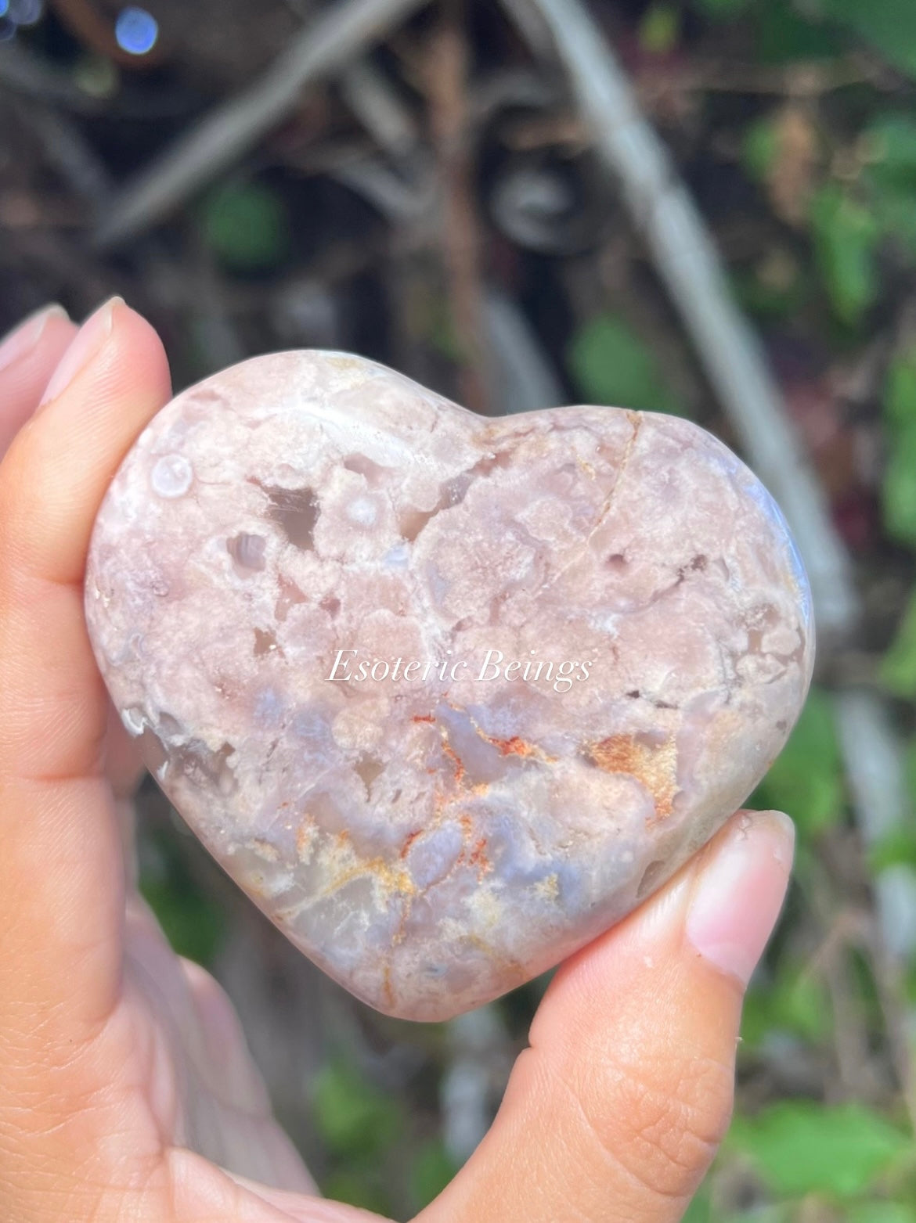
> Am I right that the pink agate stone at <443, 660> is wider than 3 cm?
Yes
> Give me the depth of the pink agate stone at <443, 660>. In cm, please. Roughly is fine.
13 cm
